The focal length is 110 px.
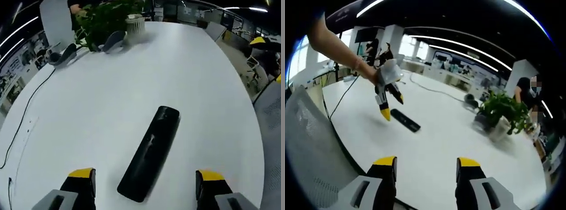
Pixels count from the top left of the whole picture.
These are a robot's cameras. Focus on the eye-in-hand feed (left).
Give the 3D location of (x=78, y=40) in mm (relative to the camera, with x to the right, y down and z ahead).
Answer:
(-307, -326, 417)

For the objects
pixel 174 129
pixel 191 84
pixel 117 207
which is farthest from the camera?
pixel 191 84

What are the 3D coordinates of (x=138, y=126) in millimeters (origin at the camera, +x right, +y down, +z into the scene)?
(-3, 35, 177)

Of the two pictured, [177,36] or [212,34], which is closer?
[177,36]

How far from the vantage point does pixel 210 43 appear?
48.8 centimetres

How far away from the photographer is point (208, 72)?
0.878 ft

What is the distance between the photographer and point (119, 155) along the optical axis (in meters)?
0.148

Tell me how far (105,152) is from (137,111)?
0.297 feet

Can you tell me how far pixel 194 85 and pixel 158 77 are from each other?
8.6 centimetres

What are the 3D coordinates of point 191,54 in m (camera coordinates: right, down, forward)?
(0.182, -0.189, 0.344)

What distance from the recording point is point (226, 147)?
0.133m

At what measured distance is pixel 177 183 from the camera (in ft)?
0.372

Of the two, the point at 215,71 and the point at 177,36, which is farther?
the point at 177,36

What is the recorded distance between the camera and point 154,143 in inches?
5.55

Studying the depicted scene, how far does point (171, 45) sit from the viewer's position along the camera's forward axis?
0.404 metres

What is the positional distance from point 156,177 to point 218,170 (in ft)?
0.315

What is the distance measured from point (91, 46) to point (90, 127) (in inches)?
15.64

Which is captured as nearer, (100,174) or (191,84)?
(100,174)

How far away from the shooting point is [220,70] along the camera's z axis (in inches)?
11.07

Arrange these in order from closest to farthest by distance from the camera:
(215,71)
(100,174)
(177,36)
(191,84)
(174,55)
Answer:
1. (100,174)
2. (191,84)
3. (215,71)
4. (174,55)
5. (177,36)

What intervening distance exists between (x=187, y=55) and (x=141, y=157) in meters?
0.364

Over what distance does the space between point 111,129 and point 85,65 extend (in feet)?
1.017

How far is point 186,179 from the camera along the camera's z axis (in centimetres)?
11.4
